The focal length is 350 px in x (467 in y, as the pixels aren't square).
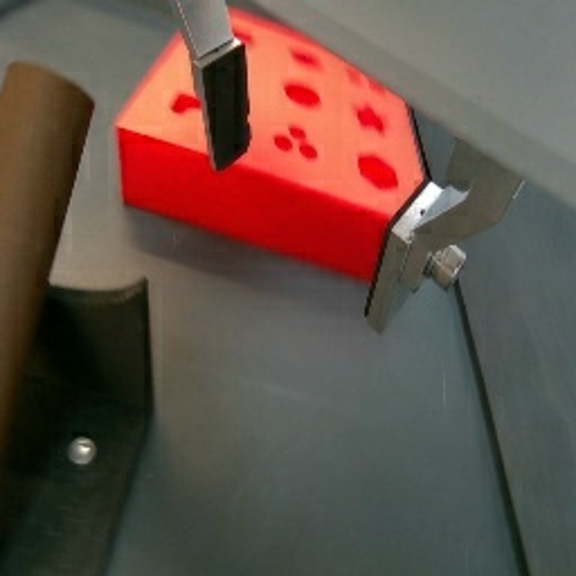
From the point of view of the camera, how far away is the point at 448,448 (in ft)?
0.716

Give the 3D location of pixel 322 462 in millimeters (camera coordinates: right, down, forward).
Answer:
(23, 73, 196)

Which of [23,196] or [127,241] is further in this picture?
[127,241]

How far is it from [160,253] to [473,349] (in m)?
0.236

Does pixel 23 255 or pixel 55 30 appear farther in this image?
pixel 55 30

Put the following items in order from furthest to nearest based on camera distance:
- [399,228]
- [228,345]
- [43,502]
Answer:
[228,345] → [43,502] → [399,228]

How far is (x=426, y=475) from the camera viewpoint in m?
0.205

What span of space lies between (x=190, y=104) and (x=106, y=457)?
0.665 feet

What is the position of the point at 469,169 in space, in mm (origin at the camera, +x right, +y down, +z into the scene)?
(51, -24, 94)

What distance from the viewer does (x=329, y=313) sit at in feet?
0.838

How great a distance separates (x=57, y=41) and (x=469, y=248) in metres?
0.446

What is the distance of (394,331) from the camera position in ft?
0.854

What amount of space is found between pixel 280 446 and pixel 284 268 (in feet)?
0.351

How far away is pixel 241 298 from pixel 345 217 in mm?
85

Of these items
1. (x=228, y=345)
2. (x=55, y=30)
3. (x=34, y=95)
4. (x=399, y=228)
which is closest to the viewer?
(x=399, y=228)

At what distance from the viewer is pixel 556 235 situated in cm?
26.3

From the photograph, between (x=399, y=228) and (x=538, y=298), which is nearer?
(x=399, y=228)

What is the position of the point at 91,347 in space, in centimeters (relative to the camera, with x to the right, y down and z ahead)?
(-8.6, 2.0, 15.8)

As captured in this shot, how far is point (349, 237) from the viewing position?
26.0cm

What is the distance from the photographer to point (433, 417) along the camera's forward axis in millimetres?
228

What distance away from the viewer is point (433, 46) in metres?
0.073

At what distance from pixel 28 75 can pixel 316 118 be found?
217 mm

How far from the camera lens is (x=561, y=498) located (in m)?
0.188
